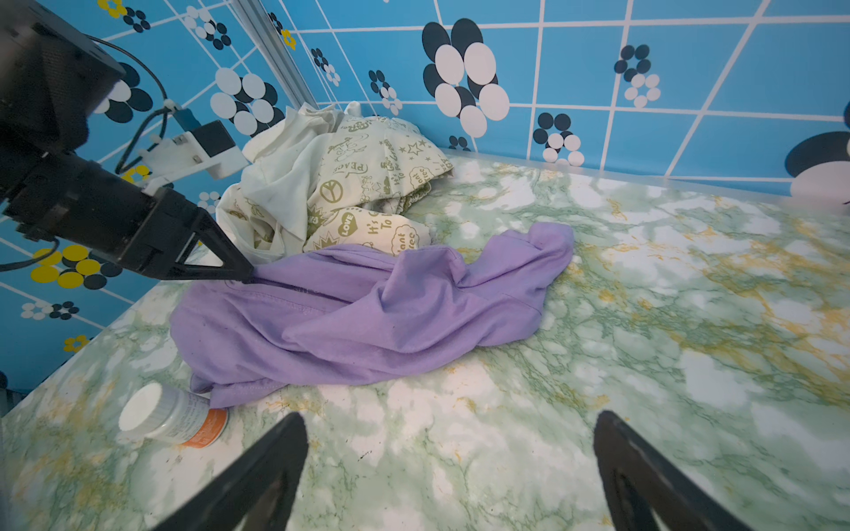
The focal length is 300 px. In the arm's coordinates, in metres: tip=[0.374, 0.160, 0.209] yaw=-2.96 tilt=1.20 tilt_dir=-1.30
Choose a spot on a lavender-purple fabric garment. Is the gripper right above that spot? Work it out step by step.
Lavender-purple fabric garment: pixel (343, 314)
Going straight down, the gripper lands at: (500, 492)
Gap right in the image ≈ -0.136 m
Gap up in the image ≈ 0.136 m
Image right, in the arm's axes = (cos(yaw), sin(yaw)) = (cos(-2.96), sin(-2.96)) = (-0.984, -0.181)
Image up, in the arm's axes = (-sin(yaw), cos(yaw)) = (0.181, -0.984)
Move = gap right * image right + gap up * image up = -0.136 * (-0.984, -0.181) + 0.136 * (0.181, -0.984) = (0.158, -0.109) m
New position = tip + move = (0.374, 0.160) + (0.158, -0.109) = (0.532, 0.051) m
Length of the move = sqrt(0.158^2 + (-0.109)^2) = 0.192 m
Lined up (within 0.02 m)? 0.192 >= 0.02, so no
